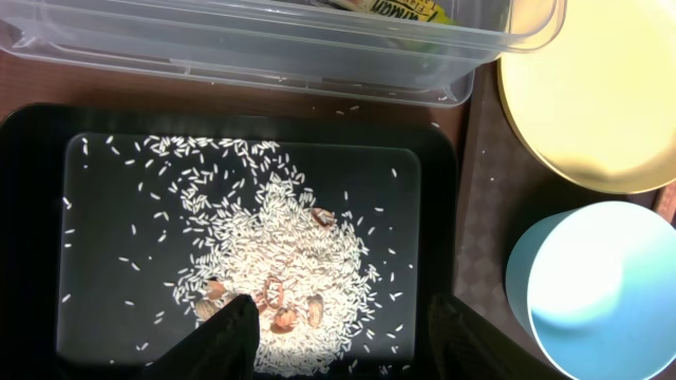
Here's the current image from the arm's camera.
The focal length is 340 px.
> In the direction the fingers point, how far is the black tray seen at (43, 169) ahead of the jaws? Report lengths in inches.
5.2 in in the pointing direction.
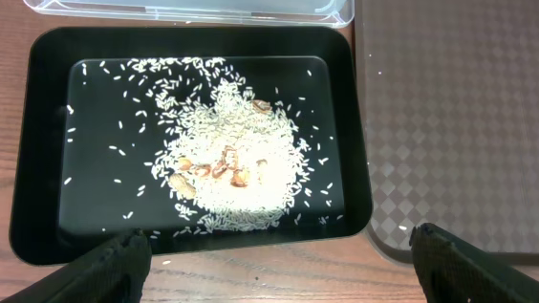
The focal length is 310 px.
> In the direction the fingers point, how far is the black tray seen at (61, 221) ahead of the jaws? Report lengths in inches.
5.0 in in the pointing direction.
